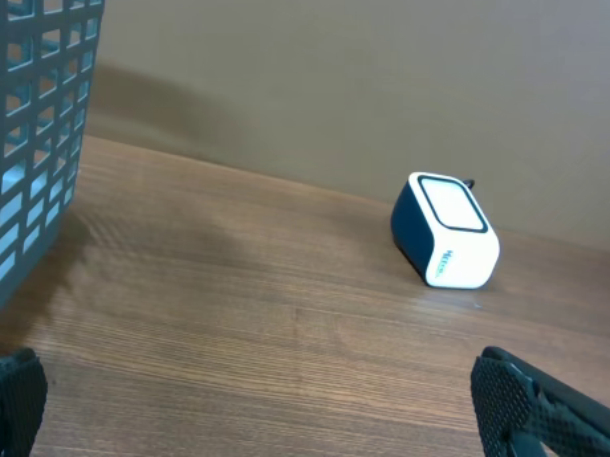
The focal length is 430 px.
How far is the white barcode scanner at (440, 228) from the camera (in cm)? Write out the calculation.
Physical span ~ 14.3 cm
Edges: (417, 173), (466, 287)
Span in pixels = sqrt((466 - 417)**2 + (287 - 173)**2) = 124 px
Depth = focal length * physical span / span in pixels = 430 * 14.3 / 124 = 49.6 cm
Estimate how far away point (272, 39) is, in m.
0.539
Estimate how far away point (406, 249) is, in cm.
51.8
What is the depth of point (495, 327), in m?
0.440
